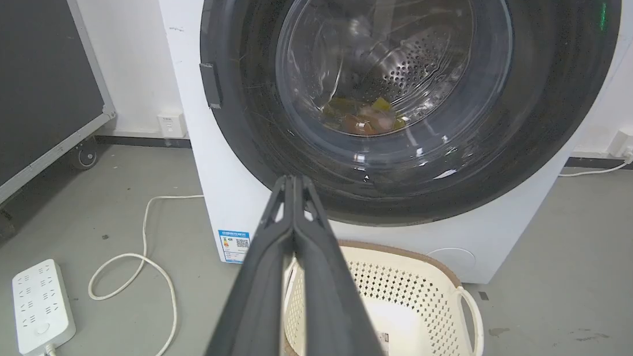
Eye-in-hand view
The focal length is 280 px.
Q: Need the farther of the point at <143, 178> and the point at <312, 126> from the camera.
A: point at <143, 178>
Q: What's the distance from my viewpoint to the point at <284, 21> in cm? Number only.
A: 35.9
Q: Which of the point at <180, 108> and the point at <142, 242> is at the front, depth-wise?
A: point at <142, 242>
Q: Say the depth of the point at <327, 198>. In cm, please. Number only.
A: 47.6
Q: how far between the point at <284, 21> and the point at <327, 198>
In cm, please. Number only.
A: 27.4
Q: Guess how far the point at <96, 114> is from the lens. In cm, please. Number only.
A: 96.8
